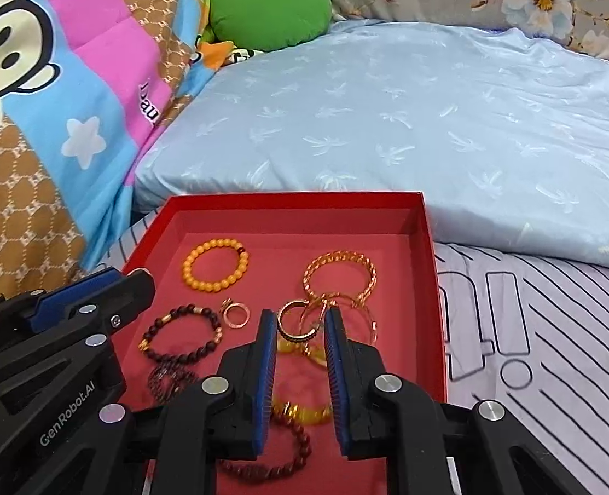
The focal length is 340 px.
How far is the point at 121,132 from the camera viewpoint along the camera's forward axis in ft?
1.23

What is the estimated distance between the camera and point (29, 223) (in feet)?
0.85

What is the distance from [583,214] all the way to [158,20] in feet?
2.05

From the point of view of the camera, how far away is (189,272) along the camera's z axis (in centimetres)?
30.1

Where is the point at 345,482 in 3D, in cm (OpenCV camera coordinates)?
(2.5, 14.0, 16.6)

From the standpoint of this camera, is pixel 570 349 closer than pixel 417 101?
Yes

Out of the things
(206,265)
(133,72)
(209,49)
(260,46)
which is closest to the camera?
(206,265)

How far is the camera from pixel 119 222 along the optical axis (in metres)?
0.38

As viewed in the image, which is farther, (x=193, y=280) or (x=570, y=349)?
(x=193, y=280)

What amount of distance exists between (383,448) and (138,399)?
0.22 meters

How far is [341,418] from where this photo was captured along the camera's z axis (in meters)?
0.07

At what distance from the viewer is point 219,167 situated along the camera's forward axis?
363mm

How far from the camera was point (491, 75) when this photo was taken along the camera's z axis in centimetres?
50.2

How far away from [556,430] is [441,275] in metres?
0.16

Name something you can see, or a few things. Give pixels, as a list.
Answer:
- gold hoop (297,321)
- dark bead bracelet (181,332)

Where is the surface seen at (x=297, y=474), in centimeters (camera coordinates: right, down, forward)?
(-0.4, 13.7, 17.2)

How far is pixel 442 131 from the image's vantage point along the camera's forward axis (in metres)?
0.37

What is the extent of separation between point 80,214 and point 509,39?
3.188 feet
